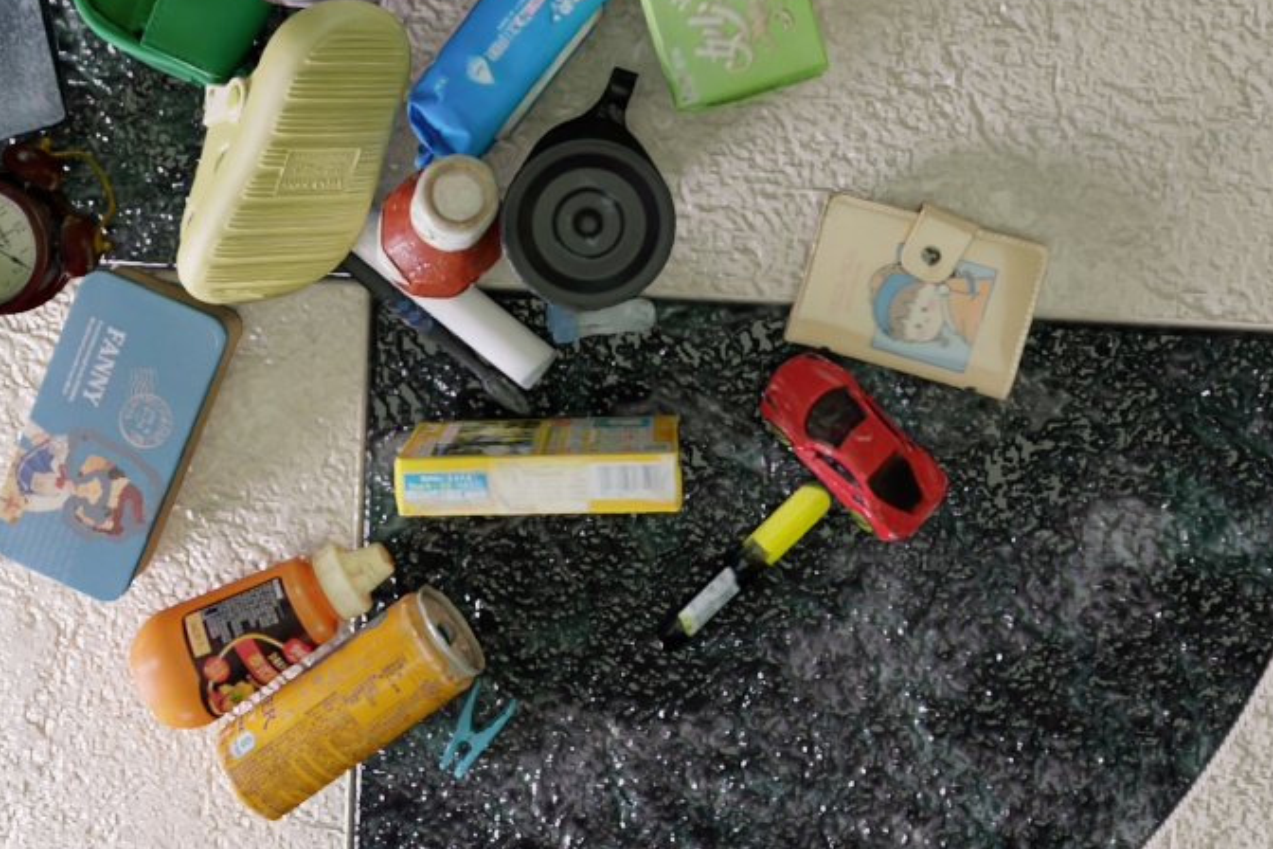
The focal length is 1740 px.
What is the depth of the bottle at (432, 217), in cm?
79.9
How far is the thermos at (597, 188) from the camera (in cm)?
78.6
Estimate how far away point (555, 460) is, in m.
0.869
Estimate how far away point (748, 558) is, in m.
0.908
